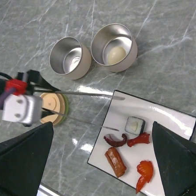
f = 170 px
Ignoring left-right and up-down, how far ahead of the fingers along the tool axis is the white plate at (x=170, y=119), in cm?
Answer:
About 15.4 centimeters
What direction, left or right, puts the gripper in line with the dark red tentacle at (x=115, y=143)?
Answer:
Right
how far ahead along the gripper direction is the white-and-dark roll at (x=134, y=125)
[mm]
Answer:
About 152 millimeters
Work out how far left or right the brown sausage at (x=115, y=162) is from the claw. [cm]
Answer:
2.5 centimeters right
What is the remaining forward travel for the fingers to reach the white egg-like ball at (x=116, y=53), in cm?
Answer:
About 31.6 centimeters
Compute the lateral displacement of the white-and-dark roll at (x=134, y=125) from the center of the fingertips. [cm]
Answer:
7.1 centimeters right
